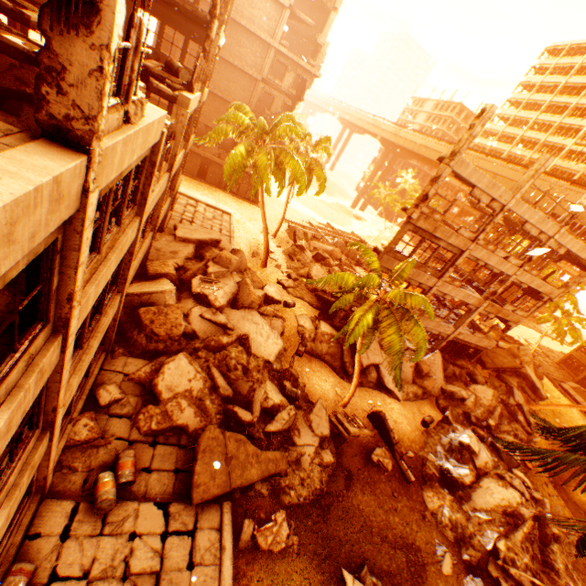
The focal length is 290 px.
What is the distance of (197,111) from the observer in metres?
15.8

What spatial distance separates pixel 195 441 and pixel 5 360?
28.1 feet

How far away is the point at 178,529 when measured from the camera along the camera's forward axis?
8734 millimetres

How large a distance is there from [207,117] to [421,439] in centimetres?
3530

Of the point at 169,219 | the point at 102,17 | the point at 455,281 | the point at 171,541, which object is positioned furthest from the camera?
the point at 169,219

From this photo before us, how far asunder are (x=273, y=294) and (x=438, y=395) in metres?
14.2

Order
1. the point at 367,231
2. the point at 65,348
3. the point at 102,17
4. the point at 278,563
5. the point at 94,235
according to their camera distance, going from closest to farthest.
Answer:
the point at 102,17
the point at 65,348
the point at 94,235
the point at 278,563
the point at 367,231

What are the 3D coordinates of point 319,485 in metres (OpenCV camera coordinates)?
(1.13, 8.35, 12.69)

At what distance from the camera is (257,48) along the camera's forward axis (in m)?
28.8

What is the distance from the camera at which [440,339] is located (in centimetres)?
2362

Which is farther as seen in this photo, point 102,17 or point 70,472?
point 70,472

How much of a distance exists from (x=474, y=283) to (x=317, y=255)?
44.6 ft

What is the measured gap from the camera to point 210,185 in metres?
35.3

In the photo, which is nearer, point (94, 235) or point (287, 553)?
point (94, 235)

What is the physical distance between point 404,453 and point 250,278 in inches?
557

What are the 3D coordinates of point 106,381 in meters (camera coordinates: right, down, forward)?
(-6.98, 3.31, 10.98)

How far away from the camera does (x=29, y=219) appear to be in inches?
104

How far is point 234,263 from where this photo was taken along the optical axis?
17.7m

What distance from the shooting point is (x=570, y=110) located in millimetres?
48094

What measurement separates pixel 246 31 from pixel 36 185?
34982mm

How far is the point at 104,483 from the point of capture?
8289 mm

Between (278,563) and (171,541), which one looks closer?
(171,541)

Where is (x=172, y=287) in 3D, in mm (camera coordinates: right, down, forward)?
(-5262, -220, 12805)
